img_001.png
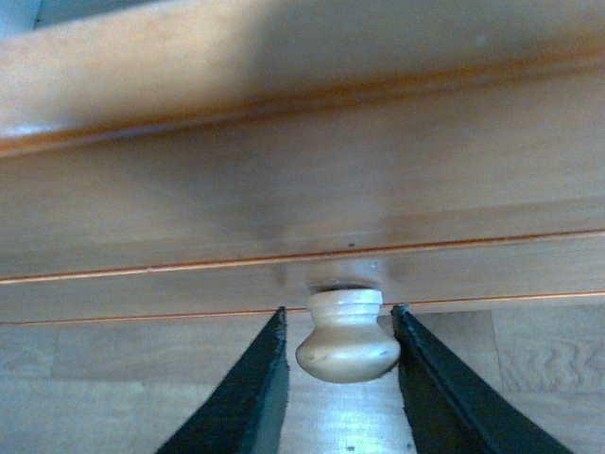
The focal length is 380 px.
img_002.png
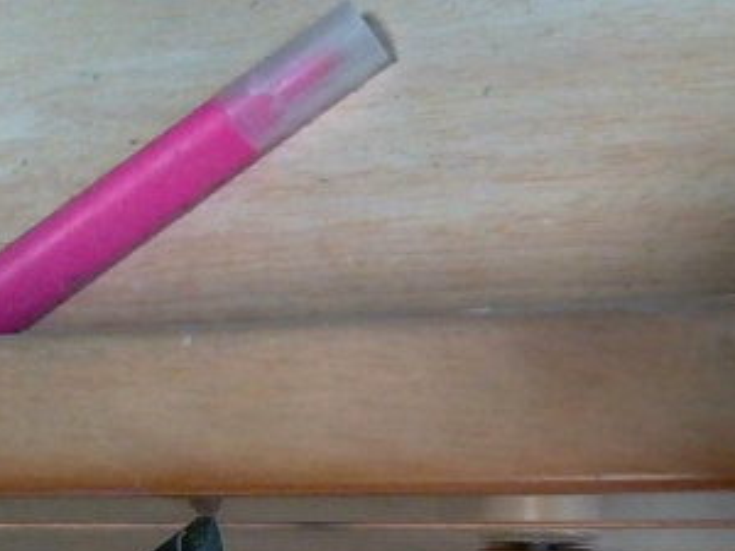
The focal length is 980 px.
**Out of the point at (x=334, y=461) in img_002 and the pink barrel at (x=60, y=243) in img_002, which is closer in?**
The nearer one is the point at (x=334, y=461) in img_002.

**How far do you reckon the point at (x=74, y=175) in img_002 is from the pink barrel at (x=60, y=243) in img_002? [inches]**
Somewhere around 0.8 inches.

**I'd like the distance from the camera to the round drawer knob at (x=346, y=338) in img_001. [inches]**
The depth is 3.4 inches.

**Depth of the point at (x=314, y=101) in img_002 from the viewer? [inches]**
Looks like 8.4 inches.

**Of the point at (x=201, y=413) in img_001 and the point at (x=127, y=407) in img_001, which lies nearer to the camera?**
Closer: the point at (x=201, y=413) in img_001

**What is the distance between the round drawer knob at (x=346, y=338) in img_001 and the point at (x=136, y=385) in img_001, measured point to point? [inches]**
They're about 17.0 inches apart.

